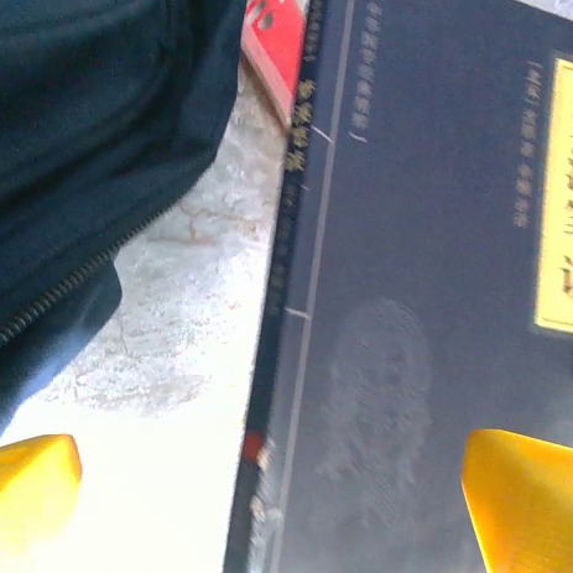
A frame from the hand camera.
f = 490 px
<question>The book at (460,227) is the target. Which way does the red packet have to move in the image to reach it, right or left? Answer in JSON.</question>
<answer>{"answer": "right"}</answer>
<question>If the robot picked up the red packet and carried it over to the book, would it move up or down in the image? Answer in JSON.</question>
<answer>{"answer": "down"}</answer>
<question>With respect to the camera, is the red packet moved farther or closer when it's brought to the book? Answer in JSON.</question>
<answer>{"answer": "closer"}</answer>
